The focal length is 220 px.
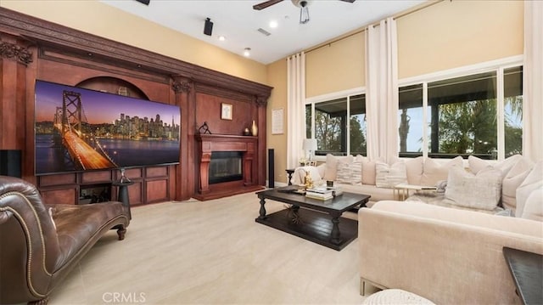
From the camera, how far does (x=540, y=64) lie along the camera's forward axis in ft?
9.15

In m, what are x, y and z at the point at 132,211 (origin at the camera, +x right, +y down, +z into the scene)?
(-2.32, 0.98, 3.63)

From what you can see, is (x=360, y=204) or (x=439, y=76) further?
(x=439, y=76)

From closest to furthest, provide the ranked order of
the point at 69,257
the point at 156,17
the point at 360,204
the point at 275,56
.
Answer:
the point at 69,257 → the point at 360,204 → the point at 156,17 → the point at 275,56

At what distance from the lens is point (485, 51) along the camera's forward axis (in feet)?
10.6

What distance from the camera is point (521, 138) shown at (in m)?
3.05

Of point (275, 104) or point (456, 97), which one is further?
point (275, 104)

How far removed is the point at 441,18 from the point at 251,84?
3.89 meters

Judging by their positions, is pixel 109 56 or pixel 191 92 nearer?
pixel 109 56

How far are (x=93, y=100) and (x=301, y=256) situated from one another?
3.55 metres

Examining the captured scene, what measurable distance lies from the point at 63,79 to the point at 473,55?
6.25m

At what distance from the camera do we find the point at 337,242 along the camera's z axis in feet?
7.66

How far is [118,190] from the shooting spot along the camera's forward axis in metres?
3.44

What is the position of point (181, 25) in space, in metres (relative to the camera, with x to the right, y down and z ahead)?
(-1.78, -2.51, 4.28)

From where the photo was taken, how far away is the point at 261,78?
6.16 metres

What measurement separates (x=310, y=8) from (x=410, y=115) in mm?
2637

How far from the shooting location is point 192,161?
4.62 metres

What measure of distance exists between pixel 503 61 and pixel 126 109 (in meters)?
5.71

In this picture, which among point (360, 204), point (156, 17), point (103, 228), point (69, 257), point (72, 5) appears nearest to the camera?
point (69, 257)

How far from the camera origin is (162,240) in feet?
8.29

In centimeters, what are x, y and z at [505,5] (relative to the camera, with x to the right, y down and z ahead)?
(331, -208, 307)

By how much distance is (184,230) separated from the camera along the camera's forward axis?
2.81 m

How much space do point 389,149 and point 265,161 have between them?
3.13 meters
